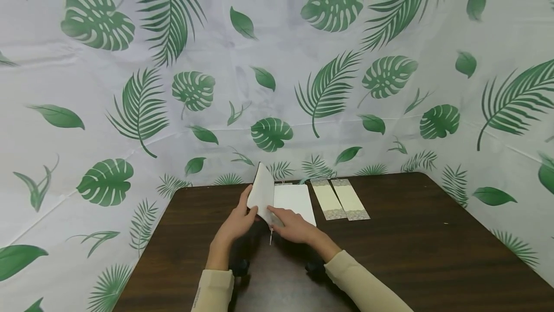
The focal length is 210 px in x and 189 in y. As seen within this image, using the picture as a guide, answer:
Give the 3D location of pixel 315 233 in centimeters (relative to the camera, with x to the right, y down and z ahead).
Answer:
(10.1, 20.9, 51.0)

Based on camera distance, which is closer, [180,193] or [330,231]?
[330,231]

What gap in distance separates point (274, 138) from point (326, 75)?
280 mm

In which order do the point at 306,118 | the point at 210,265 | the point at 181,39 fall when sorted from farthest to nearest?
the point at 306,118 > the point at 181,39 > the point at 210,265

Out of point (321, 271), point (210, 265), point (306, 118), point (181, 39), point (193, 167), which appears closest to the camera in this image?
point (210, 265)

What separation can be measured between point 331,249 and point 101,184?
60.0 centimetres

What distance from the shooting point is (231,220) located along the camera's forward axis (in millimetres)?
513

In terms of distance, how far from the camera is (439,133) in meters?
0.753

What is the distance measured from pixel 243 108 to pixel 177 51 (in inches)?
9.73

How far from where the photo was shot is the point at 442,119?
2.376 ft

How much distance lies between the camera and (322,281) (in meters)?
0.500

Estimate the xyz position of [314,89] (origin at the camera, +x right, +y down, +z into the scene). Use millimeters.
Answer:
(125, -234, 648)

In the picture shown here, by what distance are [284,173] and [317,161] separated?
141 millimetres

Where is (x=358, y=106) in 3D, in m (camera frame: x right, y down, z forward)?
(0.279, -0.183, 0.686)

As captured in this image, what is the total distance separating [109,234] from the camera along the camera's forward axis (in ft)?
1.723

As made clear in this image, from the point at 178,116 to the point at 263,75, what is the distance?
1.050ft

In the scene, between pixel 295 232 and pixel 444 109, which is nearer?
pixel 295 232

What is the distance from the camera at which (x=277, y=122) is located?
708mm

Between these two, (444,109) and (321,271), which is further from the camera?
(444,109)

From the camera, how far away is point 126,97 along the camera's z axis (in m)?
0.561

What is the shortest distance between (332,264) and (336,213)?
25.8cm

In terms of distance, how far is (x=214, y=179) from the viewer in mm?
834

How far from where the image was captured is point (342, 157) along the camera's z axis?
81.1cm
